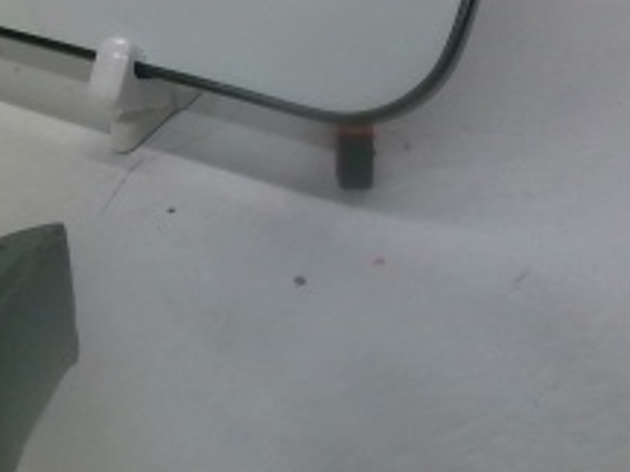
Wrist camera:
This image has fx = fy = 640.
Operator: Note to self: check how much farther the surface at (x=301, y=80) is from the camera than the surface at (x=301, y=380).
Robot: 2.5 centimeters
Operator: Range to the surface at (x=453, y=225)?
Robot: 18.4 centimeters
Operator: Give me the range from the camera to the surface at (x=129, y=342).
Robot: 15.8 centimeters
Operator: Estimate the distance from the camera to the surface at (x=377, y=100).
Robot: 17.0 centimeters
Operator: So how far away from us is the surface at (x=97, y=281) in this picture?
Robot: 17.1 centimeters
Operator: Let me know the depth of the surface at (x=263, y=234).
Robot: 18.2 centimeters
